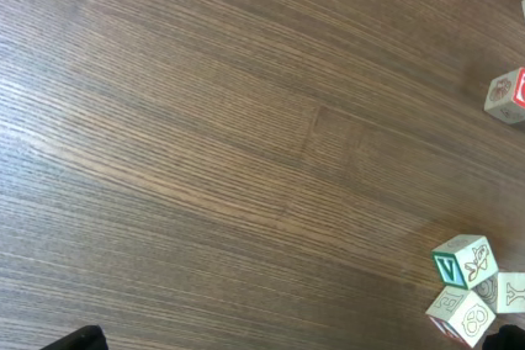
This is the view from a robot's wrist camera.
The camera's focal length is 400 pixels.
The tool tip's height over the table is 0.17 m.
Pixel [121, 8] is 0.00 m above the table.
